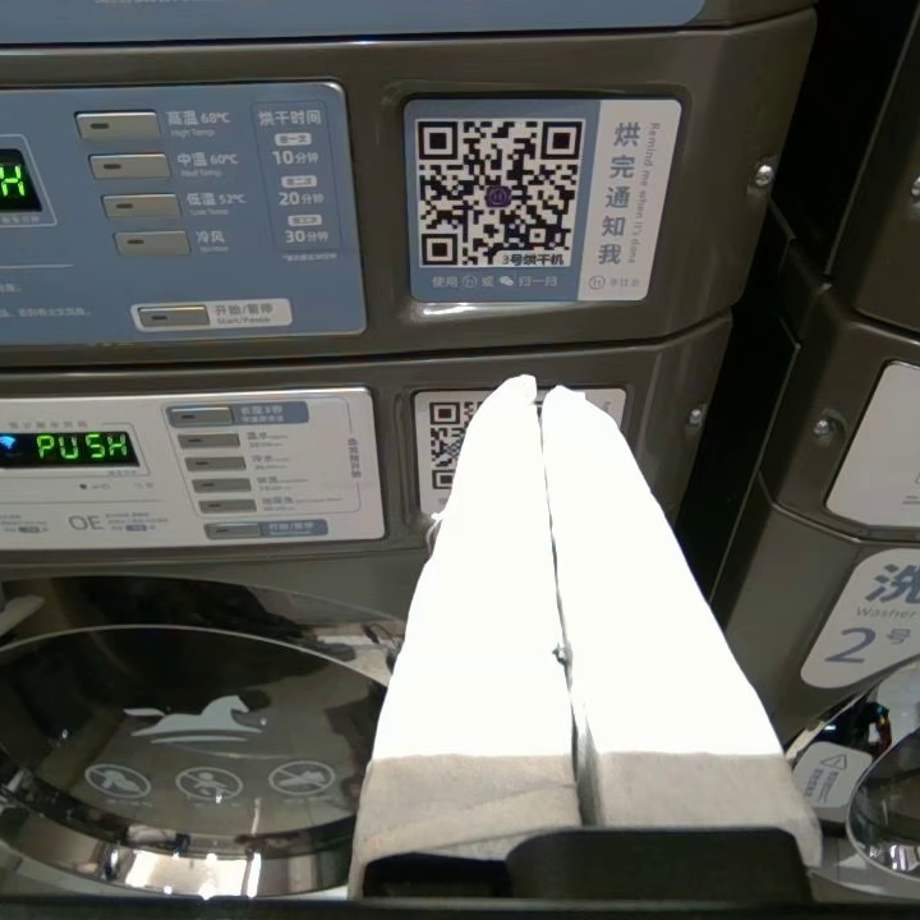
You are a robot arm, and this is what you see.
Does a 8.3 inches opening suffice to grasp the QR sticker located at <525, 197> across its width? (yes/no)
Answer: yes
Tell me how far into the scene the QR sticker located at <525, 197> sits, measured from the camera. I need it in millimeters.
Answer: 321
